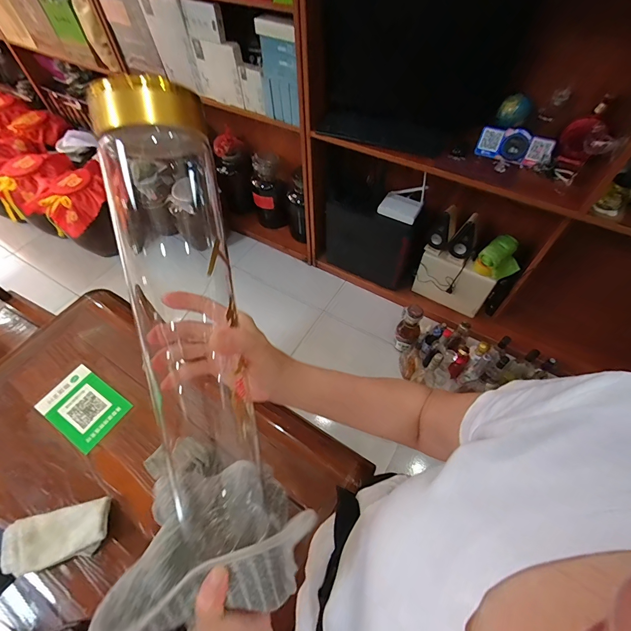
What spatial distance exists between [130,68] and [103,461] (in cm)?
155.2

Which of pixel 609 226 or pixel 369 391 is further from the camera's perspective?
pixel 609 226

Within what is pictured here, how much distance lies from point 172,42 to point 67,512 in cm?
145.7

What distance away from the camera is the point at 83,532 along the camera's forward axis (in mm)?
565

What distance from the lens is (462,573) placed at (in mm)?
206

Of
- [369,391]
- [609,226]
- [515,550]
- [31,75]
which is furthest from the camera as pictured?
[31,75]

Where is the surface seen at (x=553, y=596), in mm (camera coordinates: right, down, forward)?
(120, 142, 170)

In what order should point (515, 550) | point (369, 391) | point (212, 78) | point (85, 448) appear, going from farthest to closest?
point (212, 78)
point (85, 448)
point (369, 391)
point (515, 550)

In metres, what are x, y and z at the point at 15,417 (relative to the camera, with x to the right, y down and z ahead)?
(-0.626, 0.212, 0.703)

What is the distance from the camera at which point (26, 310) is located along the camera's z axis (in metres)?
1.178

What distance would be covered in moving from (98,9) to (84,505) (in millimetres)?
1652

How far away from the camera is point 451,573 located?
210mm

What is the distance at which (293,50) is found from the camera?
1.010 meters

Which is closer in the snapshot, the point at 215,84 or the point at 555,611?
the point at 555,611

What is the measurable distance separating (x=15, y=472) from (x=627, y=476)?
0.903m

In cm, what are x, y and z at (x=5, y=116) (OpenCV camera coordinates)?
(-169.9, -109.2, 185.0)

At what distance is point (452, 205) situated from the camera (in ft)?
4.610

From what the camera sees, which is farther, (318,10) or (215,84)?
(215,84)

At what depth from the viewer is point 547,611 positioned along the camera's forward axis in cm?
17.0

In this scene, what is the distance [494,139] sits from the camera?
42.37 inches

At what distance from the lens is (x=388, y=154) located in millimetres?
1110

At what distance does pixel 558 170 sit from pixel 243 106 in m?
1.099

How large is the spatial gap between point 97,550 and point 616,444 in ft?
2.424
